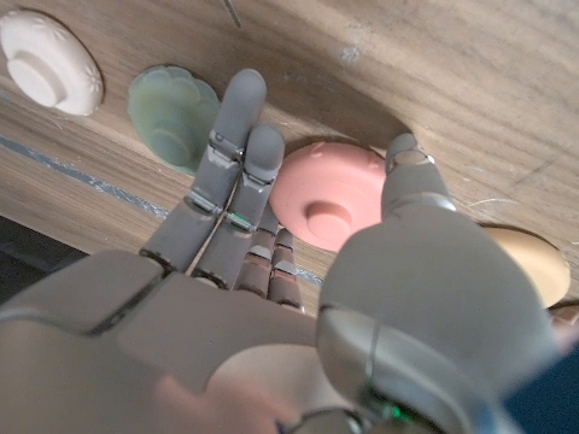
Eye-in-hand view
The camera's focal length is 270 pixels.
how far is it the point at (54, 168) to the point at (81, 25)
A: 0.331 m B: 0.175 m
B
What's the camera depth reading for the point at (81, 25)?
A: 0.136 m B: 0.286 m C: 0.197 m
A
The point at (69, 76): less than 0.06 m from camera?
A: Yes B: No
B
